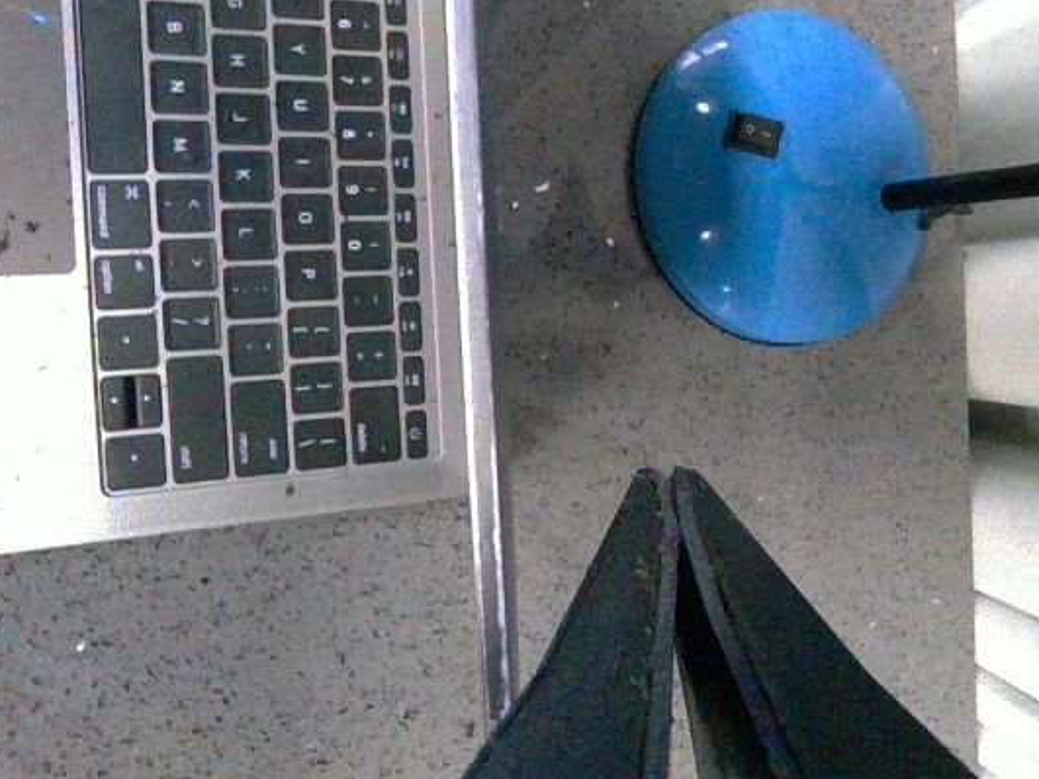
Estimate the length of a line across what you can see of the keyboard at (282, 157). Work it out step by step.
Physical size: about 10.4 cm
Edges: (85, 168), (419, 150)
Size in pixels = sqrt((419 - 85)^2 + (168 - 150)^2) = 334 px
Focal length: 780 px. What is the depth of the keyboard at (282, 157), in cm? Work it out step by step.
Distance from the camera = focal length * physical size / size in pixels = 780 * 10.4 / 334 = 24.3 cm
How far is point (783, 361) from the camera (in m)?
0.334
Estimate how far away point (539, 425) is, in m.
0.297
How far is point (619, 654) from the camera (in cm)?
6.6
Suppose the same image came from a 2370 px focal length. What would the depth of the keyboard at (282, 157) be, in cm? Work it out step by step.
Distance from the camera = focal length * physical size / size in pixels = 2370 * 10.4 / 334 = 73.8 cm
